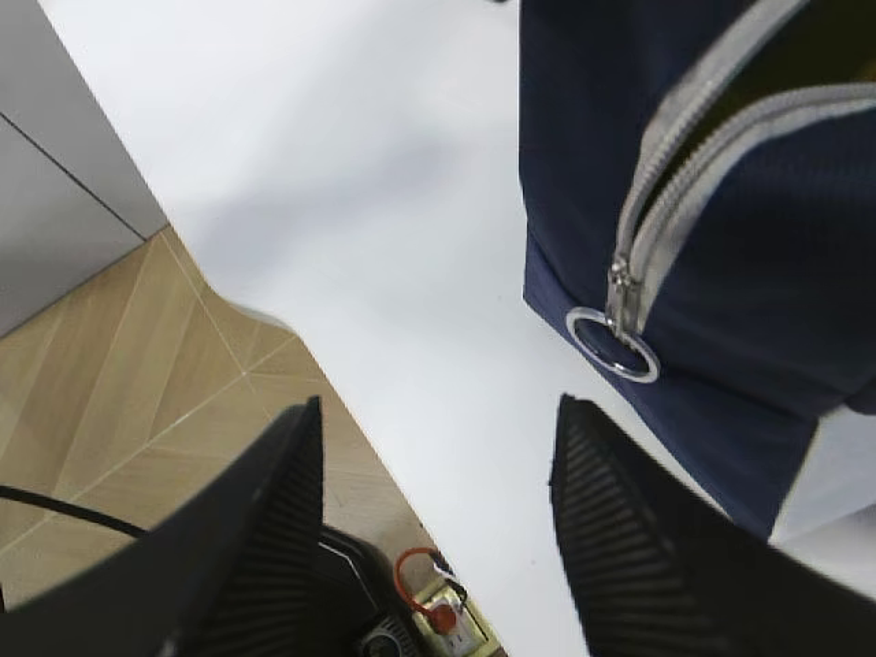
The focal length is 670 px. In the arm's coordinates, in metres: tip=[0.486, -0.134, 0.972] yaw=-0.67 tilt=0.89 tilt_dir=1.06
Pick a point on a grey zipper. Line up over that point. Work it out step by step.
Grey zipper: pixel (780, 115)
Going straight down, the gripper lands at: (512, 544)
Gap right in the image ≈ 0.061 m
Gap up in the image ≈ 0.043 m
Image right, in the arm's axes = (cos(yaw), sin(yaw)) = (cos(-0.67), sin(-0.67)) = (0.784, -0.621)
Image up, in the arm's axes = (-sin(yaw), cos(yaw)) = (0.621, 0.784)
Move = gap right × image right + gap up × image up = 0.061 × (0.784, -0.621) + 0.043 × (0.621, 0.784) = (0.075, -0.004) m
Goal = tip + move = (0.486, -0.134) + (0.075, -0.004) = (0.561, -0.138) m
Length of the move = √(0.075² + (-0.004)²) = 0.075 m
Lined up before moving (within 0.02 m)? 0.075 ≥ 0.02, so no
